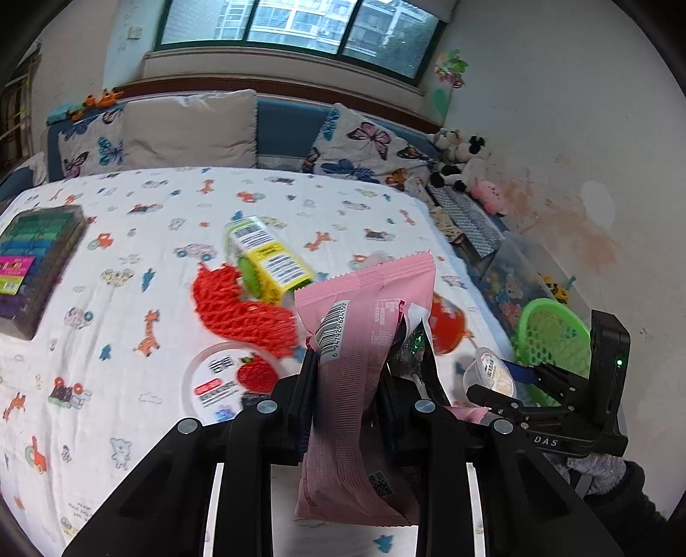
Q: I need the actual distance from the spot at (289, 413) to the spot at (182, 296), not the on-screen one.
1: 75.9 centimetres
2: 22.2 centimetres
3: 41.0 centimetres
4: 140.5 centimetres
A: 2
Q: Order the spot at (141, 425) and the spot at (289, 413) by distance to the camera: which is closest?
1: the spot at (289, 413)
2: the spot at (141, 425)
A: 1
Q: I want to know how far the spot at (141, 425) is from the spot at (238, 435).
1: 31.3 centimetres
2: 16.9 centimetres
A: 2
